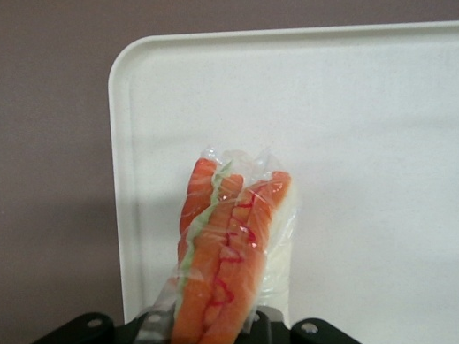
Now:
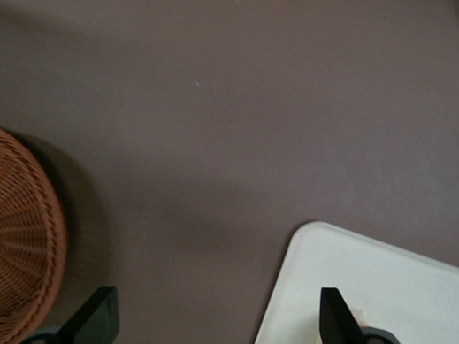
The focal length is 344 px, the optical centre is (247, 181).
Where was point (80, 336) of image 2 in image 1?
on the gripper
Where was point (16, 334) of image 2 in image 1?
out of view
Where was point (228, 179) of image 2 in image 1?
out of view
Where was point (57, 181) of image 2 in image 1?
out of view
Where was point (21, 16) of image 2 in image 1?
out of view
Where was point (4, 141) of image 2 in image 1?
out of view
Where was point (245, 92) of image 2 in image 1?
out of view
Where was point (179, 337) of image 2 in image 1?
[17, 317]
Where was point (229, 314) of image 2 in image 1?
[75, 252]
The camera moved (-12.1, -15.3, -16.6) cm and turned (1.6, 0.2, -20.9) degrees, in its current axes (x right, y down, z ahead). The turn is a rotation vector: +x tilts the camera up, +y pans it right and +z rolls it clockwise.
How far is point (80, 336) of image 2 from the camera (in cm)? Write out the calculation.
Match in image 1: it moves with the camera, so can't triangulate
Depth by eye ≈ 11.4 cm
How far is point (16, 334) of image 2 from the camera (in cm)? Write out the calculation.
Match in image 1: out of view, so can't triangulate
Depth by eye ≈ 38.2 cm
